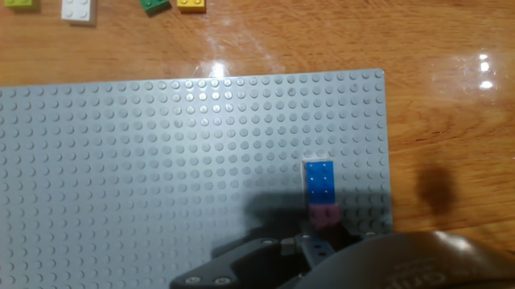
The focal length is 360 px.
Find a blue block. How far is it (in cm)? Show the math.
Pixel: (319, 169)
Edge pixels: (306, 183), (333, 182)
Size in pixels = √((333 - 306)² + (183 - 182)²) = 27 px
Physical size ≈ 1.6 cm
Distance from the camera = focal length · physical size / size in pixels = 360 · 1.6 / 27 = 21.3 cm
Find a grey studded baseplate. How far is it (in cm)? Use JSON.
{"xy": [150, 168], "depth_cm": 22.4}
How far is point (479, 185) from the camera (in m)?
0.242
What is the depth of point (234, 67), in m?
0.230
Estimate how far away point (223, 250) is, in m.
0.227
